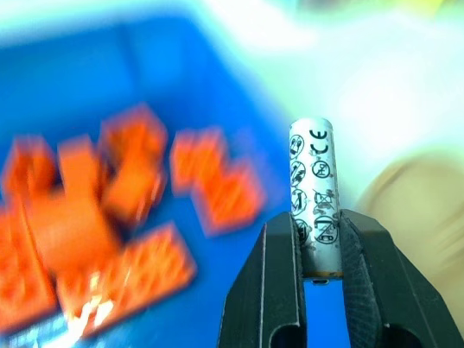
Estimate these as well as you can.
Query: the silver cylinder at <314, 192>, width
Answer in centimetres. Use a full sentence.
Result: In reality, the silver cylinder at <314, 192> is 1.4 cm wide.
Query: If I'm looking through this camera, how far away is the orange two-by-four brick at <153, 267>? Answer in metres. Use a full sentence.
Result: Seen from the camera, the orange two-by-four brick at <153, 267> lies at a depth of 0.180 m.
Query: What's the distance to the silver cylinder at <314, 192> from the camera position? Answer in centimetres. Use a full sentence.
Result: The camera is separated from the silver cylinder at <314, 192> by 9.9 cm.
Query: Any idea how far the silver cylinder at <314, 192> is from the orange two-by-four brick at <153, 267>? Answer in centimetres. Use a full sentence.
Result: The silver cylinder at <314, 192> and the orange two-by-four brick at <153, 267> sit about 11.6 cm from each other.
